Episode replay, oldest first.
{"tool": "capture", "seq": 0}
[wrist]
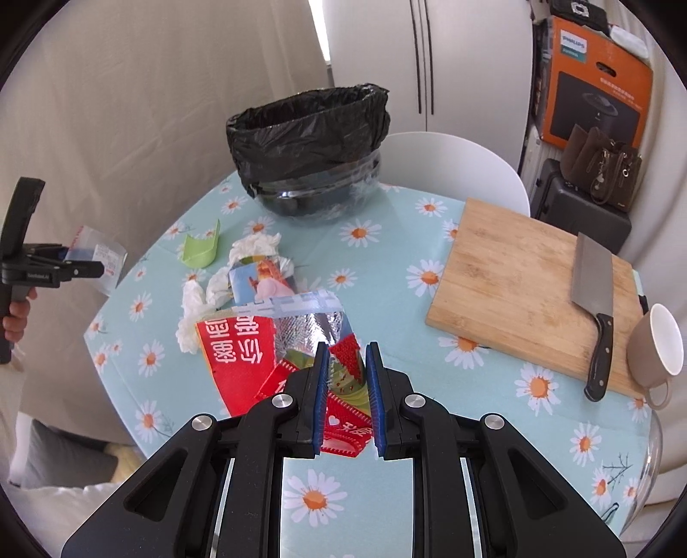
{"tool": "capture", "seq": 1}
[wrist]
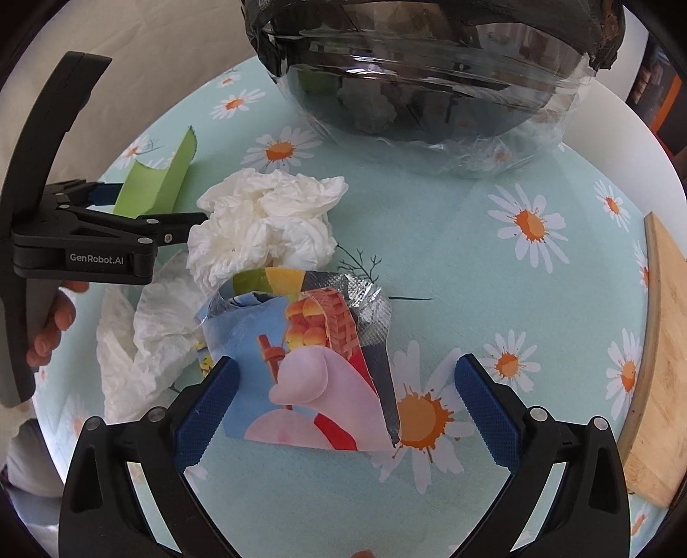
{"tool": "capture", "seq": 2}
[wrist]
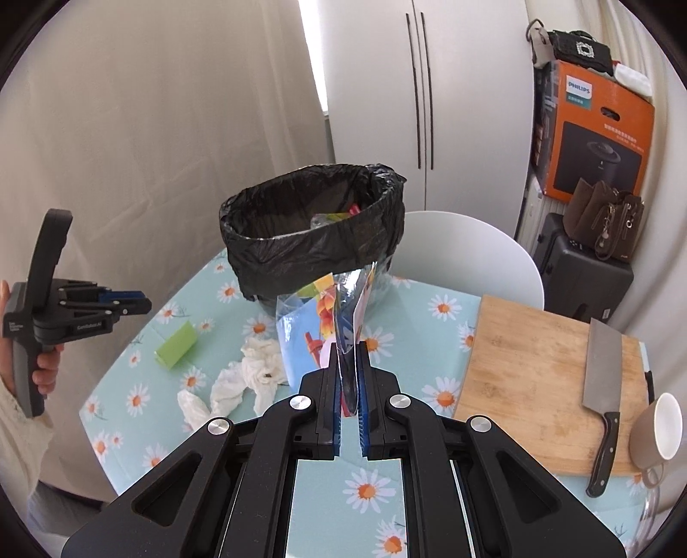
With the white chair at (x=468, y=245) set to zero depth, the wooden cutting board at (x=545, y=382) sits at -0.207 m.
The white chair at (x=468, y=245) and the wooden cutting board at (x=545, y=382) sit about 0.292 m from each other.
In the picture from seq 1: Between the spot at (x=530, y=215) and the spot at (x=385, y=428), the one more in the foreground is the spot at (x=385, y=428).
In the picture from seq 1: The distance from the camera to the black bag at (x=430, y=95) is 0.097 m.
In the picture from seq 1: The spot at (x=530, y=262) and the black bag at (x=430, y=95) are 0.107 m apart.
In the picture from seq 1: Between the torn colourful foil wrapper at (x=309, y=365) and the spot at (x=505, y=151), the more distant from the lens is the spot at (x=505, y=151).
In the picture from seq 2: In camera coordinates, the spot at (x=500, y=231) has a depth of 0.420 m.
